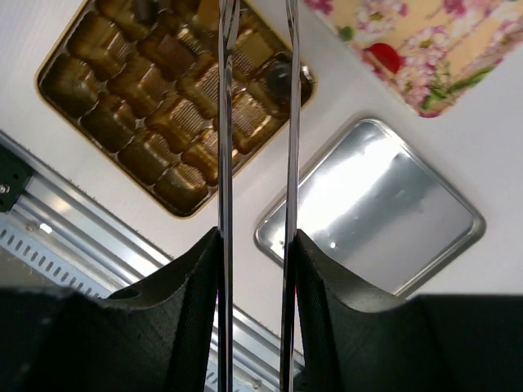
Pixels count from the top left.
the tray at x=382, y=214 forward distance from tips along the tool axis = 123 millimetres
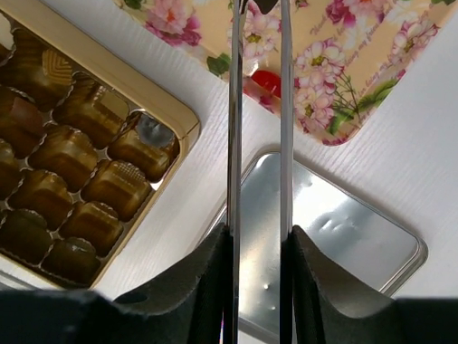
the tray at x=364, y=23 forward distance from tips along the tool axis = 173 millimetres
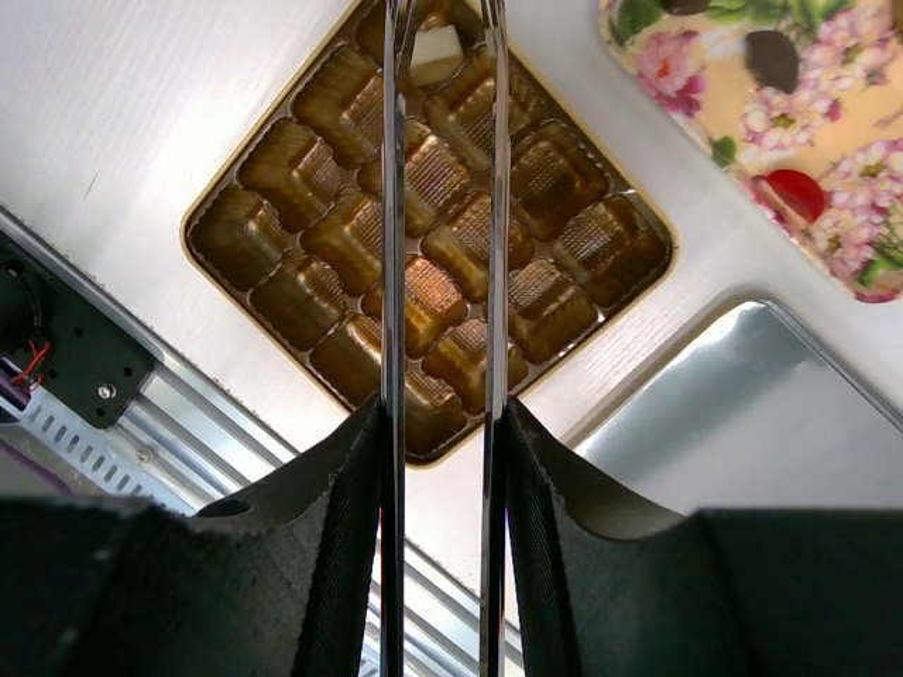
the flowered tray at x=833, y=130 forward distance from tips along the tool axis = 166 millimetres
